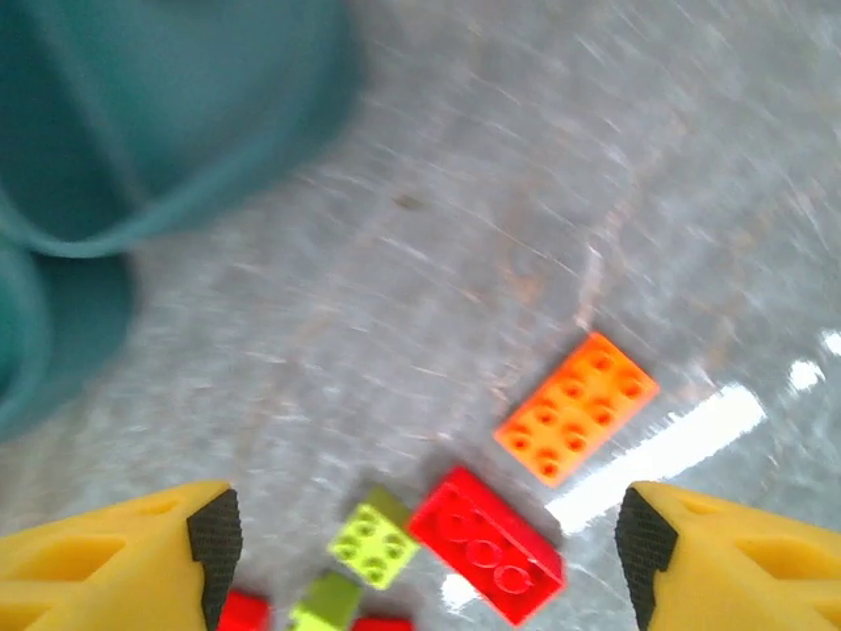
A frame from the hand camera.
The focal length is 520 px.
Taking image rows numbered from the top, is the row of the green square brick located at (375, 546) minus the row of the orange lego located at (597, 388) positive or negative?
positive

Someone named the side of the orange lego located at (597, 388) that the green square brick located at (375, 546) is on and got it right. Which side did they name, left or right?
left

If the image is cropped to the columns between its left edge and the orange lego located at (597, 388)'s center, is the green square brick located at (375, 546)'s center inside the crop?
yes

